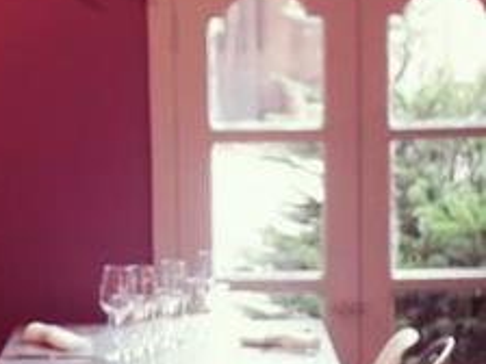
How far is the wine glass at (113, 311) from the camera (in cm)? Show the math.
Edge pixels: (114, 263), (114, 359)
Actual size ≈ 23.1 cm
Size in pixels = 359 - 263 = 96 px
Focal length ≈ 2090 px
Depth = focal length * actual size / size in pixels = 2090 * 23.1 / 96 = 502.9 cm
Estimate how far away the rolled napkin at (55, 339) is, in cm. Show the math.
Edge pixels: (20, 331), (89, 344)
Actual size ≈ 17.9 cm
Size in pixels = sqrt((89 - 20)^2 + (344 - 331)^2) = 70 px
Depth = focal length * actual size / size in pixels = 2090 * 17.9 / 70 = 534.4 cm
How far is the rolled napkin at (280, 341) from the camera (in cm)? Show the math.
Edge pixels: (240, 338), (320, 342)
Actual size ≈ 20.0 cm
Size in pixels = sqrt((320 - 240)^2 + (342 - 338)^2) = 80 px
Depth = focal length * actual size / size in pixels = 2090 * 20.0 / 80 = 522.5 cm
